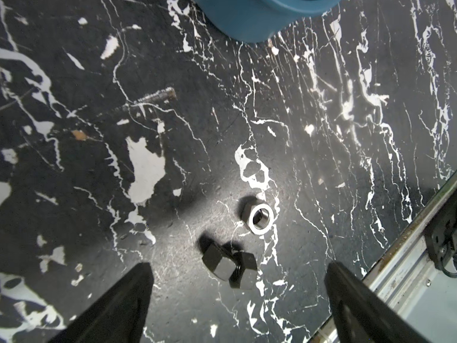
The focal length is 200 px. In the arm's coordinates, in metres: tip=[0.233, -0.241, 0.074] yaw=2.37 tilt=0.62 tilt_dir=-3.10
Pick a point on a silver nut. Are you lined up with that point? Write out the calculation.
Silver nut: pixel (259, 218)
Going straight down, the gripper lands at: (205, 228)
Gap right in the image ≈ 0.047 m
Gap up in the image ≈ 0.001 m
Image right, in the arm's axes = (cos(yaw), sin(yaw)) = (cos(2.37), sin(2.37)) = (-0.717, 0.697)
Image up, in the arm's axes = (-sin(yaw), cos(yaw)) = (-0.697, -0.717)
Move = gap right * image right + gap up * image up = 0.047 * (-0.717, 0.697) + 0.001 * (-0.697, -0.717) = (-0.034, 0.032) m
New position = tip + move = (0.233, -0.241) + (-0.034, 0.032) = (0.199, -0.209) m
Distance to move = sqrt((-0.034)^2 + 0.032^2) = 0.047 m
Lined up (within 0.02 m)? 0.047 >= 0.02, so no
